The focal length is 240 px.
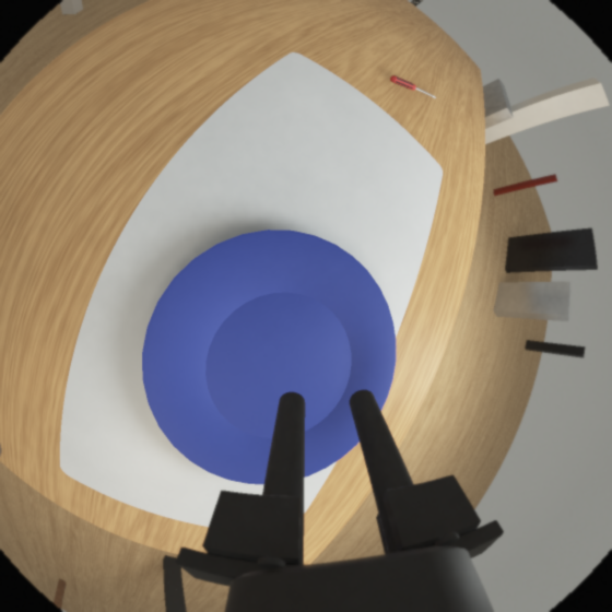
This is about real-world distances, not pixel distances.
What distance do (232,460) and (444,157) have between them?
1.548 feet

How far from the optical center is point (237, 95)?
0.168 m

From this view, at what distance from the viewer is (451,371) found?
138.6 centimetres

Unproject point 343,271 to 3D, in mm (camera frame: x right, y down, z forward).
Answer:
(32, -29, 202)

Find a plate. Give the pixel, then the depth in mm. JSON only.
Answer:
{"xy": [266, 348], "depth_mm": 187}

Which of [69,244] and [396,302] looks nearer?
[69,244]

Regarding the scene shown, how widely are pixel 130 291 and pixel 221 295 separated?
0.237ft

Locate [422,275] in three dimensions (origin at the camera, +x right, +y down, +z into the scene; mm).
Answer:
(136, -35, 261)

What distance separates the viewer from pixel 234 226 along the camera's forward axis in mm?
177

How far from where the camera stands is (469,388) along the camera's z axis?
151.9 centimetres

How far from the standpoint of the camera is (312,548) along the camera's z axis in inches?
8.65

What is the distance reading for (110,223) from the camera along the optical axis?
0.138 meters

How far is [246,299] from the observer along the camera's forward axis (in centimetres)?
17.9

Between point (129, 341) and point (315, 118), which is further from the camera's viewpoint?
point (315, 118)

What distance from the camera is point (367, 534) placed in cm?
121.6

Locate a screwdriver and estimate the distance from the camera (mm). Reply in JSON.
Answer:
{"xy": [407, 84], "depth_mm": 249}

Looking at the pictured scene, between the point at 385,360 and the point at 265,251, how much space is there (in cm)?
15.0

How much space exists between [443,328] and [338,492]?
0.801 feet

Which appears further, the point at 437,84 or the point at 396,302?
the point at 437,84
